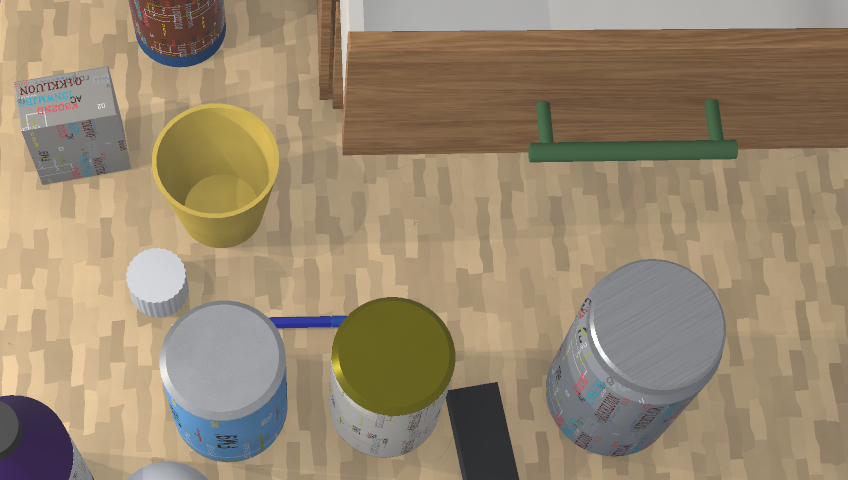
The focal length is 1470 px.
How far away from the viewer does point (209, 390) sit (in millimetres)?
854

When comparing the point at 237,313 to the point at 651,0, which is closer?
the point at 237,313

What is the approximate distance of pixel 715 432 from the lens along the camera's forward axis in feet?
3.23

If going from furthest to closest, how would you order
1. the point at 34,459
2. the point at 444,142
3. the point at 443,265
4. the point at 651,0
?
the point at 443,265 > the point at 651,0 > the point at 444,142 > the point at 34,459

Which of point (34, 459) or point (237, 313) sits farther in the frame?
point (237, 313)

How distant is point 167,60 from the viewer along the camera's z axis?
1048 millimetres

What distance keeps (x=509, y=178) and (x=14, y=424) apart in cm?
41.2

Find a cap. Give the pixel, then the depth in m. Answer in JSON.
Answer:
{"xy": [157, 282], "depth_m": 0.962}

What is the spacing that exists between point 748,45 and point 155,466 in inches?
16.84

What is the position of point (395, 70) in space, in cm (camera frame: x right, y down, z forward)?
(-1.5, -9.1, 78.6)

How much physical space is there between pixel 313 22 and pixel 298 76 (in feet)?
0.15

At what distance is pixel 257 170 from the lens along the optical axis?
3.265ft

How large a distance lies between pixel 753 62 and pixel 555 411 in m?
0.28

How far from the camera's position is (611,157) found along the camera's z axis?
2.690 ft

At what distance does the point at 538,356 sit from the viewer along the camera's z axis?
99.4 centimetres

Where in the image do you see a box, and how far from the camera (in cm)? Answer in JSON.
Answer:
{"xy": [72, 125], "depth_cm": 94.4}

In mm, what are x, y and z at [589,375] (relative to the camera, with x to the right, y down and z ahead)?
(97, 80, 864)

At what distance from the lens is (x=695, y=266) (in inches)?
40.46

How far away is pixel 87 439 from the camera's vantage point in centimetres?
94.9
